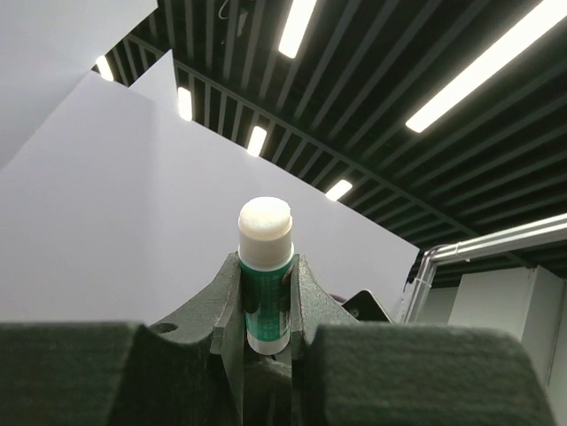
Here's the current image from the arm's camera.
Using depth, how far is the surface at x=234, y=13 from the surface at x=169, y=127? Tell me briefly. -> That's roughly 158.1 centimetres.
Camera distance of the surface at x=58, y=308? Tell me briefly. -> 74.5 centimetres from the camera.
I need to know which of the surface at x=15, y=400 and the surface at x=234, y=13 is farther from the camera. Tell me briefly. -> The farther one is the surface at x=234, y=13.
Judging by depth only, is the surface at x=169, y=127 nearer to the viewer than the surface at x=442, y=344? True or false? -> False
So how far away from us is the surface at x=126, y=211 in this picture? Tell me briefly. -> Around 81.3 centimetres.
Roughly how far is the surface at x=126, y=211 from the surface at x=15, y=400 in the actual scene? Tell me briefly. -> They're about 86.0 centimetres apart.
